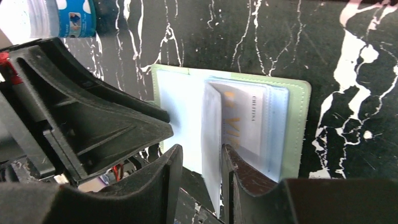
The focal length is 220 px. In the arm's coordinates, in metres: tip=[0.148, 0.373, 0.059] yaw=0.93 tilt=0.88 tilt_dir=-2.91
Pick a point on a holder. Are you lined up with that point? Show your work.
Holder: at (299, 126)
Spot straight below the gripper: (229, 134)
Gap right in the picture ≈ 0.050 m
Gap up in the picture ≈ 0.018 m
Picture right, in the arm's axes = (cos(yaw), sin(yaw)) = (cos(0.93), sin(0.93)) = (0.598, 0.802)
Picture up, in the arm's axes = (-sin(yaw), cos(yaw)) = (-0.802, 0.598)
Move = gap right × picture right + gap up × picture up = 0.050 × (0.598, 0.802) + 0.018 × (-0.802, 0.598) = (0.015, 0.051) m
New position = tip + move = (0.148, 0.373) + (0.015, 0.051) = (0.163, 0.424) m
Distance to move = √(0.015² + 0.051²) = 0.053 m
Lined up (within 0.02 m)? 0.053 ≥ 0.02, so no
